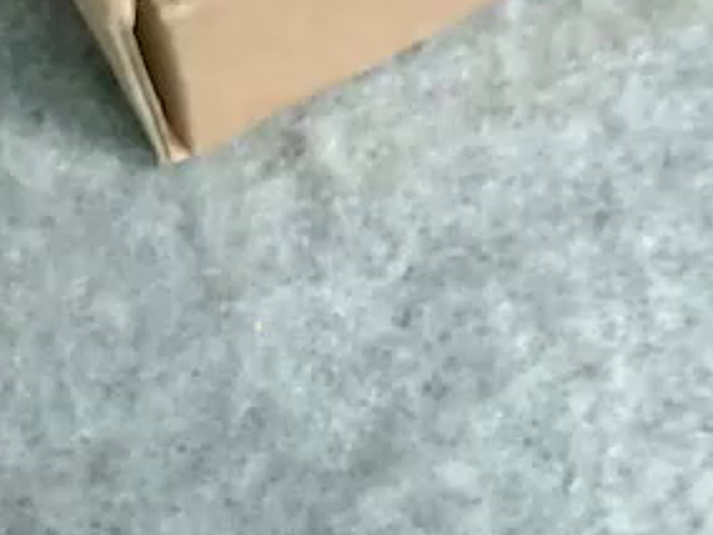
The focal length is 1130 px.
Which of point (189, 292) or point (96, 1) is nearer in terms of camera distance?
point (96, 1)

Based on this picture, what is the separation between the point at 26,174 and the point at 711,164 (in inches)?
3.39

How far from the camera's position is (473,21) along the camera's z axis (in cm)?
15.3

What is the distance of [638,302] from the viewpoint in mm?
144

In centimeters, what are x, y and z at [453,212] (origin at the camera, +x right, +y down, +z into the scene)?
(1.2, -0.7, 14.6)

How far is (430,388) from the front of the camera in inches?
5.48

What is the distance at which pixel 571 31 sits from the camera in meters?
0.15

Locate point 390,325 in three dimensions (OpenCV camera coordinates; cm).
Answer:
(0.4, 0.7, 14.1)

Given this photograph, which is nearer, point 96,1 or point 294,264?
point 96,1

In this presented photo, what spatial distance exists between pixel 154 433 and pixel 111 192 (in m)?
0.03

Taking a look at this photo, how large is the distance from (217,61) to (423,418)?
49mm

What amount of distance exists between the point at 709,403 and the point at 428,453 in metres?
0.03

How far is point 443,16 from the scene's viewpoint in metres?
0.15

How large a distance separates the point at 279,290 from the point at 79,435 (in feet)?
0.10

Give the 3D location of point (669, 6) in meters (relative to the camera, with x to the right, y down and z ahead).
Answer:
(0.039, -0.033, 0.155)

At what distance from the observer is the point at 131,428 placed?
136mm

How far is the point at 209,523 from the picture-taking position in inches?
5.23

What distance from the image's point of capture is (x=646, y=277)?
0.476 feet

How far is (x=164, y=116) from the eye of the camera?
13.1cm

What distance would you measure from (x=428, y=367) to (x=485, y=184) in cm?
2.5
